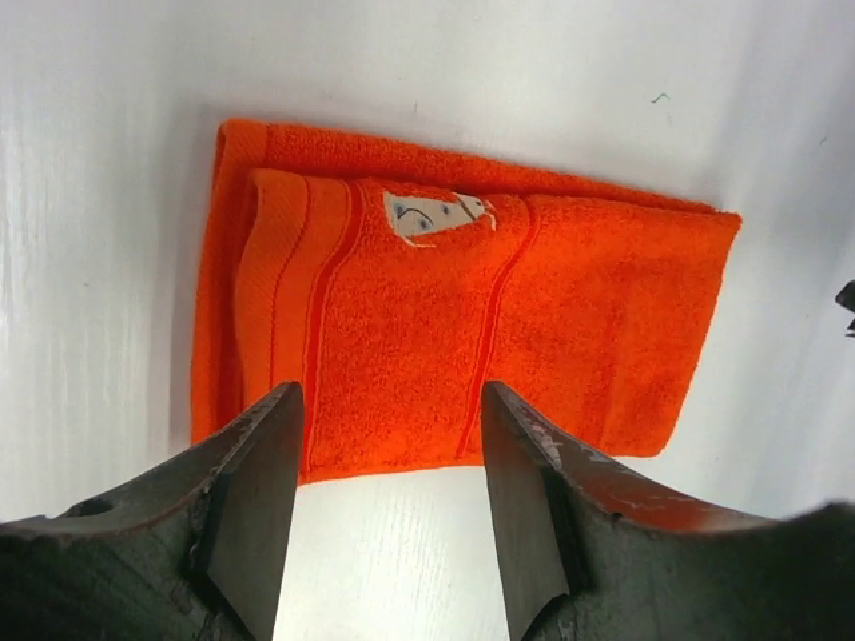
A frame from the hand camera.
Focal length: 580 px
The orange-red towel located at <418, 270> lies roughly 6.6cm from the fingertips.
